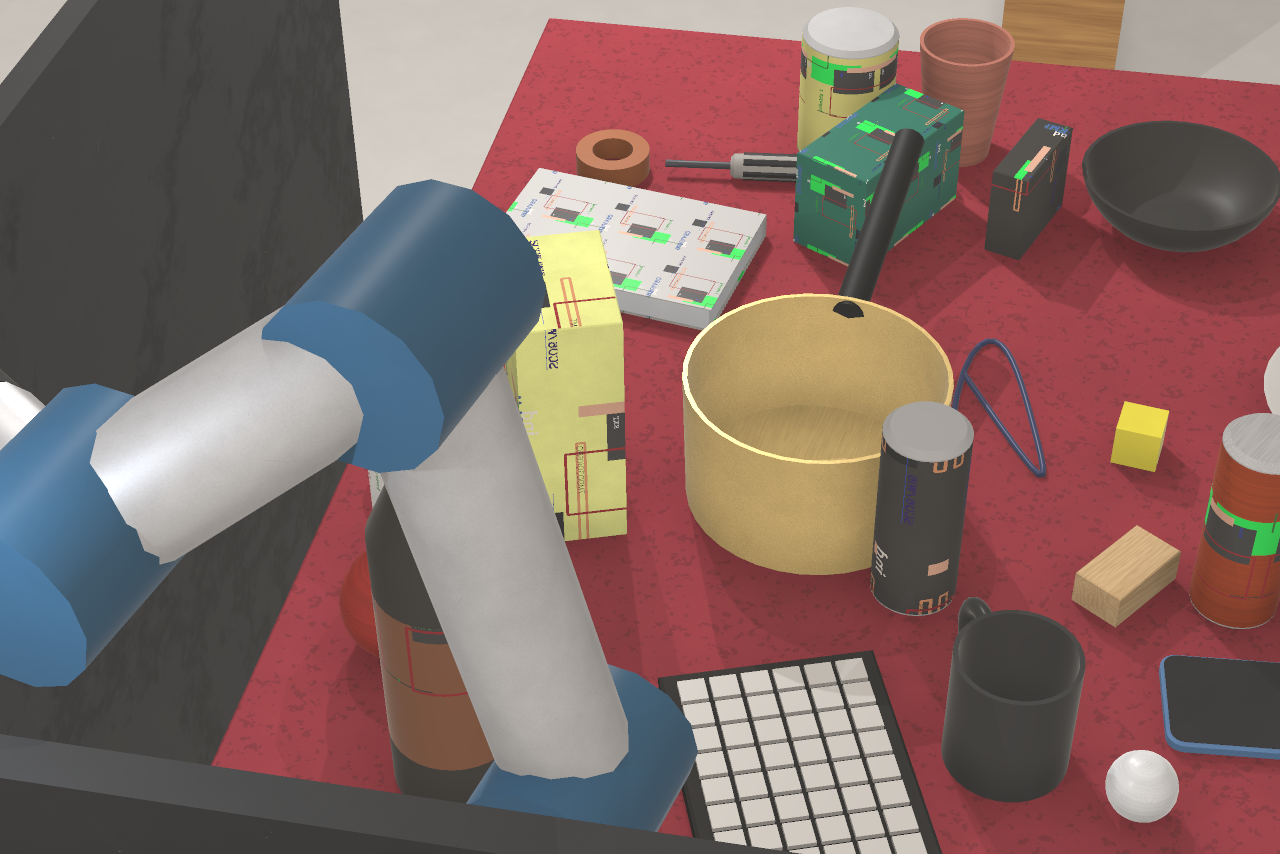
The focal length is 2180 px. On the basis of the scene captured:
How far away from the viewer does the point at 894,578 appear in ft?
4.322

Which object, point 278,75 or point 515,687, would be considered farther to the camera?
point 278,75

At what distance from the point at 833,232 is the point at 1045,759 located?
1.714ft

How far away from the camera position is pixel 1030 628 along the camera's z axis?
1.230 m

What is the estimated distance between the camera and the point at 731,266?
158.2 cm

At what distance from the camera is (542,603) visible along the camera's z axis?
94.9 centimetres

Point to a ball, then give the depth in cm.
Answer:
(1142, 786), 118.8 cm

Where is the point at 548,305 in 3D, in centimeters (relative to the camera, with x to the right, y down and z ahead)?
(-5.5, -7.2, 129.8)

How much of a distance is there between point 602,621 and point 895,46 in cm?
56.0

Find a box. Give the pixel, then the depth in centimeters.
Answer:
[858,166], 157.2 centimeters

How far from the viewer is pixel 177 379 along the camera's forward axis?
872 millimetres

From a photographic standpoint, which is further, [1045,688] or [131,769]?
[1045,688]

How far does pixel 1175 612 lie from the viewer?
1.337m

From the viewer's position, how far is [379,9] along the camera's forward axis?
3416mm

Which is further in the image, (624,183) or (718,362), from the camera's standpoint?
(624,183)

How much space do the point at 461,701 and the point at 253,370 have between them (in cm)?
34.7

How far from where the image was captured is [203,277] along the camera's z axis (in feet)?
5.555

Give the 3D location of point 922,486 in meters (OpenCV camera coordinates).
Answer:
(0.164, 0.035, 1.263)

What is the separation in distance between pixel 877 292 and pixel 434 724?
22.36 inches
